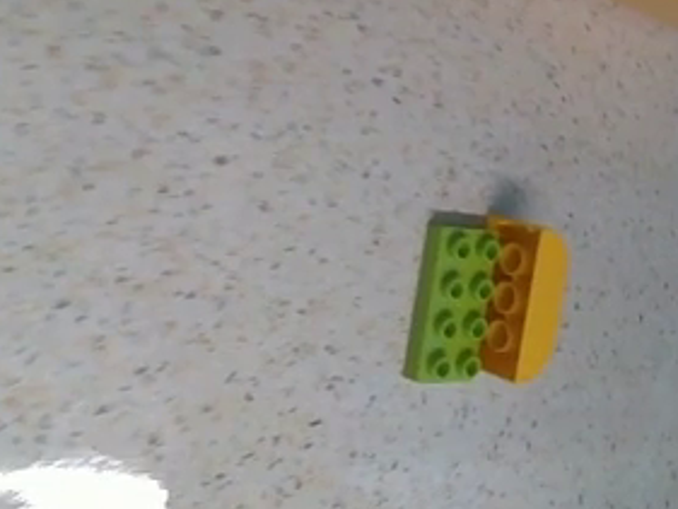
[request] I need to know: is the surface at (x=133, y=189) over 6in from the camera? Reply YES or NO.
[reply] YES
[request] Tell me the distance from the viewpoint to the surface at (x=300, y=341). Measure in inches.
[reply] Approximately 13.8in
[request] From this vantage point, how far off is the surface at (x=160, y=425) (inches)?
[reply] Approximately 12.6in
[request] Which would the camera see as farther away: the surface at (x=669, y=256) or the surface at (x=469, y=355)?
[reply] The surface at (x=669, y=256)
[request] Camera distance of the surface at (x=107, y=423) (inches)?
[reply] Approximately 12.2in
[request] Please report the distance between the lens and the surface at (x=474, y=271). Measure in inches.
[reply] Approximately 15.1in
